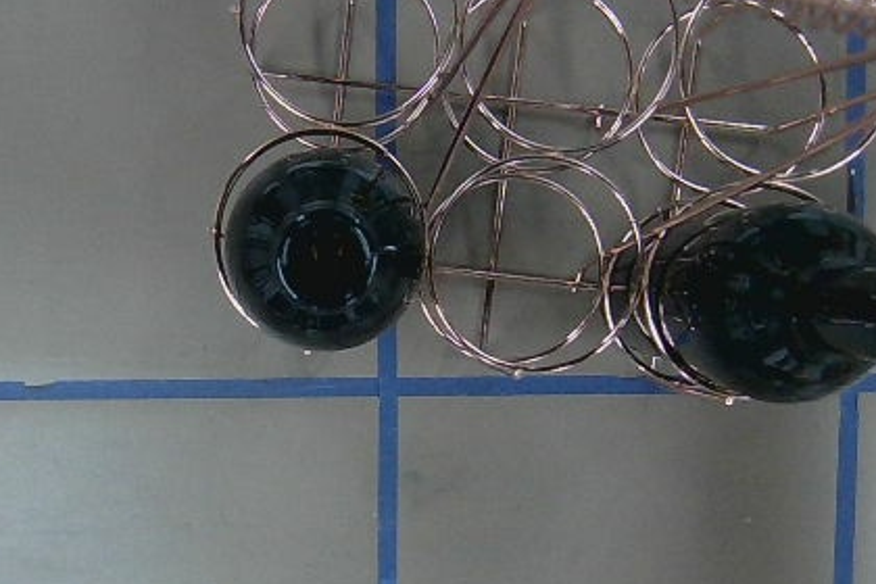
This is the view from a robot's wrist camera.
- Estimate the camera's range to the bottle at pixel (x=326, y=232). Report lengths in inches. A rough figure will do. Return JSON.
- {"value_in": 9}
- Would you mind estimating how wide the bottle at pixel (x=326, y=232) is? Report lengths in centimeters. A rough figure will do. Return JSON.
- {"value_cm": 7}
